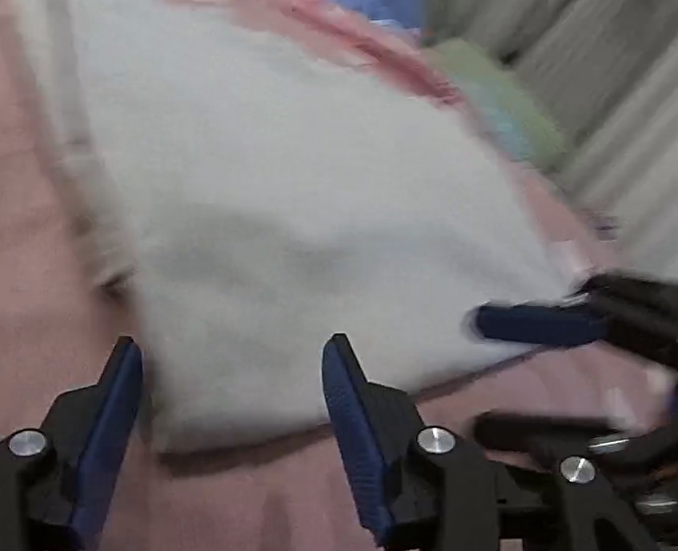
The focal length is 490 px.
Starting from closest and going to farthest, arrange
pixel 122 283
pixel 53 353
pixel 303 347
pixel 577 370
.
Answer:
pixel 53 353
pixel 122 283
pixel 303 347
pixel 577 370

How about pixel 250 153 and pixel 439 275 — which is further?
pixel 439 275

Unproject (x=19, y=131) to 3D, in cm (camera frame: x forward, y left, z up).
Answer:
(14.4, 11.3, 5.1)

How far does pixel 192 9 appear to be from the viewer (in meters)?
0.312

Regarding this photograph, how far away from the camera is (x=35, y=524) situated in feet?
0.186

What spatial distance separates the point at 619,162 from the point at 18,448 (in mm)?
1503

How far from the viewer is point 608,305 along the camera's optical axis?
193mm

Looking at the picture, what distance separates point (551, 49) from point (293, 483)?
1.570 metres

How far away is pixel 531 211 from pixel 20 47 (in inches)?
19.65

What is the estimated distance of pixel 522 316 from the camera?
0.190 metres

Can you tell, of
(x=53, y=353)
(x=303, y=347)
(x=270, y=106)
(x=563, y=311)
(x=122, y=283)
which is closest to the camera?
(x=53, y=353)

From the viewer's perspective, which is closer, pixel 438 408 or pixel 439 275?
pixel 438 408

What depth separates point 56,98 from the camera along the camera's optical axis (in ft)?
0.524

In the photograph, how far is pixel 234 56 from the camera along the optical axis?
28.9 cm

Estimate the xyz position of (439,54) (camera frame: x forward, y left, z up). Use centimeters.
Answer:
(140.2, -33.6, 66.7)

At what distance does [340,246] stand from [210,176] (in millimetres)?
66

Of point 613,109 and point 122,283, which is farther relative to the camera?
point 613,109

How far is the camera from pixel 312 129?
283 mm

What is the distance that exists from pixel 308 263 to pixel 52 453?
0.136 m

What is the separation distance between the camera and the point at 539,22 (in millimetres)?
1369

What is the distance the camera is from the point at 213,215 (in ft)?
0.562

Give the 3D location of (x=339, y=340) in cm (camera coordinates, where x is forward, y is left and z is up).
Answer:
(12.1, 0.0, -1.6)

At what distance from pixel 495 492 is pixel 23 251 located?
0.435ft
